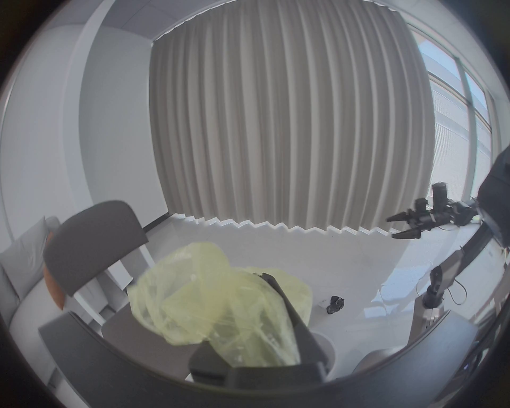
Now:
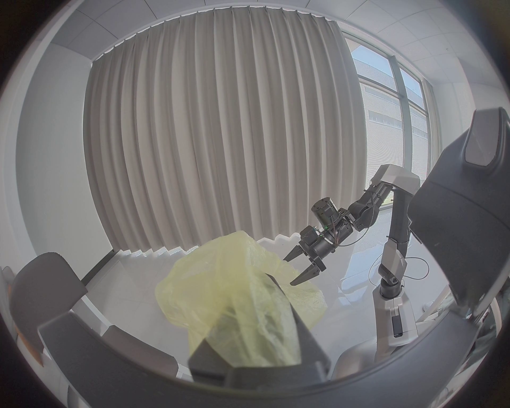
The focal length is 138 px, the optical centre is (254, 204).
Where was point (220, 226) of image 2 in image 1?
[275, 206]
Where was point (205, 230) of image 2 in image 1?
[260, 207]
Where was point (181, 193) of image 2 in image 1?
[243, 168]
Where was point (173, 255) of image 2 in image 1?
[224, 226]
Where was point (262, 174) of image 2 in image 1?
[326, 160]
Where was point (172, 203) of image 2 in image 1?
[233, 176]
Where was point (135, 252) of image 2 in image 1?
[189, 217]
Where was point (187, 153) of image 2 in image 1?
[253, 130]
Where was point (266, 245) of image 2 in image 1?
[316, 234]
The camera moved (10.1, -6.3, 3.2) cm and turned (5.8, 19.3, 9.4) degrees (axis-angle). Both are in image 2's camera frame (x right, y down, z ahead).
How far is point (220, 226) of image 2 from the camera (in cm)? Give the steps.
In image 1: (275, 206)
Lens distortion: small
Without the rotation = (275, 206) rotated by (-5.8, -19.3, -9.4) degrees = (229, 221)
Shift in x = 229 - 220 = 9 px, too small to triangulate
Estimated depth ≈ 141.1 cm
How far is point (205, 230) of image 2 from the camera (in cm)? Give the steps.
In image 1: (260, 207)
Lens distortion: small
Without the rotation = (260, 207) rotated by (-5.8, -19.3, -9.4) degrees = (214, 224)
Shift in x = 214 - 205 = 9 px, too small to triangulate
Estimated depth ≈ 143.5 cm
